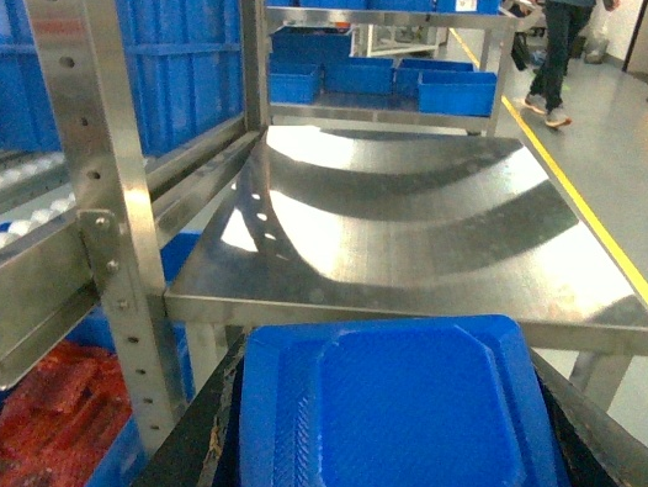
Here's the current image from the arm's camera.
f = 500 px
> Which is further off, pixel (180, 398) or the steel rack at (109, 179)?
Pixel (180, 398), it's more distant.
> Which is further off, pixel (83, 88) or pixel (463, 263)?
Pixel (463, 263), it's more distant.
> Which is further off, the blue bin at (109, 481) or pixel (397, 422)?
The blue bin at (109, 481), it's more distant.
